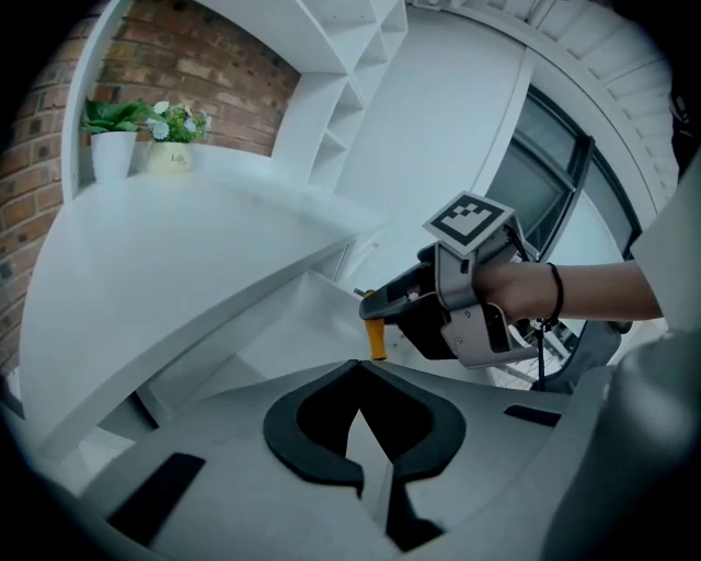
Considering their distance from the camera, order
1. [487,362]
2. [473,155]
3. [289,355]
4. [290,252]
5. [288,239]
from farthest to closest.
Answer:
[473,155] → [289,355] → [288,239] → [290,252] → [487,362]

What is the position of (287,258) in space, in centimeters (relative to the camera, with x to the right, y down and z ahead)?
(-6.0, -2.0, 14.0)

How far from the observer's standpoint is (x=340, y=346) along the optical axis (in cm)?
32.5

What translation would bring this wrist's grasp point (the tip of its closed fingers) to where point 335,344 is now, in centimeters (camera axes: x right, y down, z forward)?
(-4.7, 7.7, 21.5)

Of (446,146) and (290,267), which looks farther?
(446,146)

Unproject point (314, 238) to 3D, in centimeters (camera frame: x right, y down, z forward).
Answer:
(-5.1, -5.4, 20.3)

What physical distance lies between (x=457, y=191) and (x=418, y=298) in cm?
117.3

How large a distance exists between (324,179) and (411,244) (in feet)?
2.402

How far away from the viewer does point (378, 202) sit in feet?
3.575

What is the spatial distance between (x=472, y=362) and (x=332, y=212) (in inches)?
15.51

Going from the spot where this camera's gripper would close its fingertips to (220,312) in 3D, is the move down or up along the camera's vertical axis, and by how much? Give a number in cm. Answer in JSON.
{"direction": "up", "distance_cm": 3.5}

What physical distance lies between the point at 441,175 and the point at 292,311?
118.6cm

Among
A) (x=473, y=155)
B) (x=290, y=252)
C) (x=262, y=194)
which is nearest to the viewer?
(x=290, y=252)

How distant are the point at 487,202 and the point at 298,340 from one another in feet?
1.135

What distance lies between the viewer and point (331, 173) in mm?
814

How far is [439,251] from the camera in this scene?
0.449ft

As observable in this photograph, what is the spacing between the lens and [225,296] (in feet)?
0.266

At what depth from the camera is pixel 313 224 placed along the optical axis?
252 millimetres

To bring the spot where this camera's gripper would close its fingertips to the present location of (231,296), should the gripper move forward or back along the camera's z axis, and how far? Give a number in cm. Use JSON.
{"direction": "back", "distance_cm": 2.6}

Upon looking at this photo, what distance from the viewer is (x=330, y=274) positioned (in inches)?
14.55

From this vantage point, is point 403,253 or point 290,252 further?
point 403,253

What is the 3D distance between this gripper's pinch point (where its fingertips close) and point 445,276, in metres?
0.087

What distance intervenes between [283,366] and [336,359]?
0.099 meters

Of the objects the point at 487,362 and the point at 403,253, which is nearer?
the point at 487,362

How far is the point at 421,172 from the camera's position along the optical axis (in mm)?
941

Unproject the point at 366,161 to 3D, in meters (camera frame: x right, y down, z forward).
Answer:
(0.077, -0.812, 0.987)

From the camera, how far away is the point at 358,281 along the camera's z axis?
138.6cm
